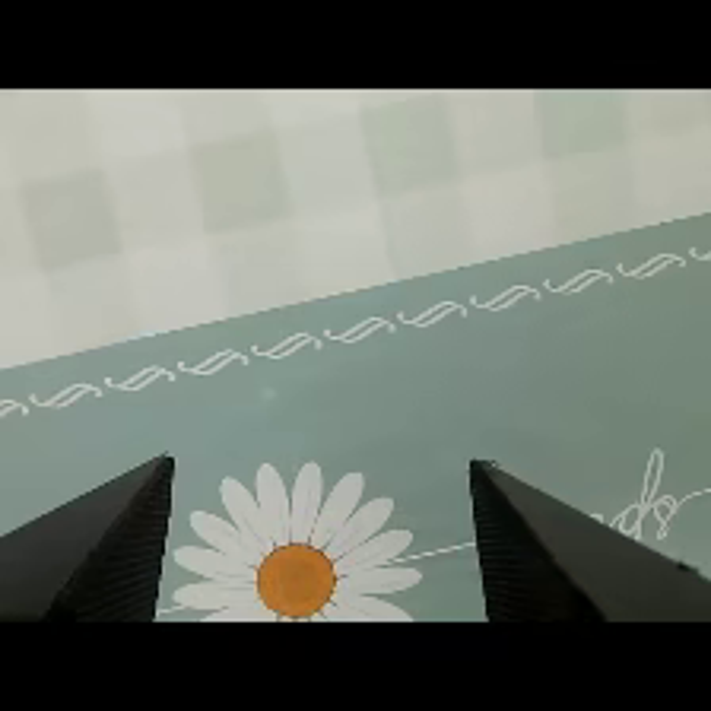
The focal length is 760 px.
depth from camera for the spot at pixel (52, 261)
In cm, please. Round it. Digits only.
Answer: 34
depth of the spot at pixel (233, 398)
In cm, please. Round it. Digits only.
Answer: 35
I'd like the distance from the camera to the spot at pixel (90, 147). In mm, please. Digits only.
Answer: 330
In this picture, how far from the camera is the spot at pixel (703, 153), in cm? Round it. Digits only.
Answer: 34
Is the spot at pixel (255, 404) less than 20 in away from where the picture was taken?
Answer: yes
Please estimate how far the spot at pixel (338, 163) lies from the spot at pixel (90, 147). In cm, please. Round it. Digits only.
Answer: 11
